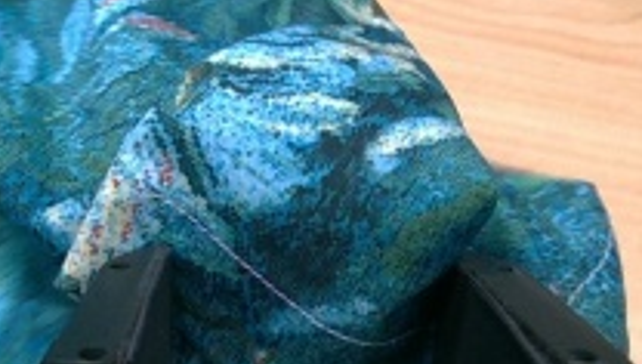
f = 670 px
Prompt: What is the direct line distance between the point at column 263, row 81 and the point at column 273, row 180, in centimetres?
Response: 1.5 cm

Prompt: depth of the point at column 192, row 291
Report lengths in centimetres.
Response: 9.0 cm

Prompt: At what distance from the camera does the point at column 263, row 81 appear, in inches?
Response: 3.6 in

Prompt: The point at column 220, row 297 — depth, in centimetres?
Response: 8.8 cm

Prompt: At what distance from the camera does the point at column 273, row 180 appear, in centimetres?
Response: 8.5 cm

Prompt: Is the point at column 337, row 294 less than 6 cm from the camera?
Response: no

